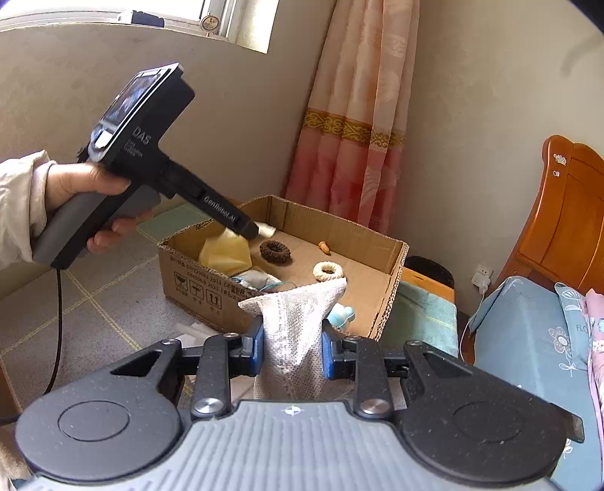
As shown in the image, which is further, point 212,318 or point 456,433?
point 212,318

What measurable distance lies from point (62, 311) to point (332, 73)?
910 mm

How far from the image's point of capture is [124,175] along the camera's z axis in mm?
155

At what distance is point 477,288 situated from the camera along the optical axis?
3.706ft

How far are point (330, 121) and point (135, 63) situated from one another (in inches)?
24.40

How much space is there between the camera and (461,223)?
107.3cm

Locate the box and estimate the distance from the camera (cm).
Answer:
(390,294), 29.3 cm

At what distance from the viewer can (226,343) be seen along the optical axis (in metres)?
0.092

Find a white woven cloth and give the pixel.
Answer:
(295, 325)

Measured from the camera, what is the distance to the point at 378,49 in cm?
65.6

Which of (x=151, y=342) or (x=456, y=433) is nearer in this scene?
(x=456, y=433)

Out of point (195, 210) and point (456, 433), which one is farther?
point (195, 210)

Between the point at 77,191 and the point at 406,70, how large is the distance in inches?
38.20

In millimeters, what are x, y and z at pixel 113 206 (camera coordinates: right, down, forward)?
(-131, -38, 172)

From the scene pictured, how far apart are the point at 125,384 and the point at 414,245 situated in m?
1.310

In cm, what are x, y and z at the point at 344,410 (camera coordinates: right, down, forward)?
(1.2, 3.4, 5.6)

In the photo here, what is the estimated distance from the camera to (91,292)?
11.99 inches

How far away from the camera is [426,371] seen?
68 millimetres

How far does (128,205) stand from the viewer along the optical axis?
0.181 metres
